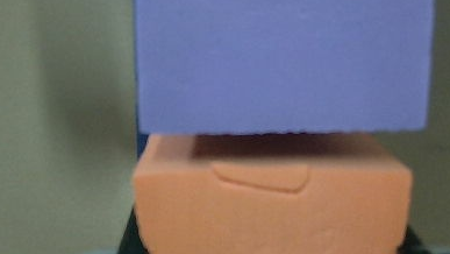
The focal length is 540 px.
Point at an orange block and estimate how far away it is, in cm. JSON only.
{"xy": [272, 233], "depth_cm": 11.8}
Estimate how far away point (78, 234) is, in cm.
17.4
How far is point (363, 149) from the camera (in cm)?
12.4
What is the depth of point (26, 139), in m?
0.171
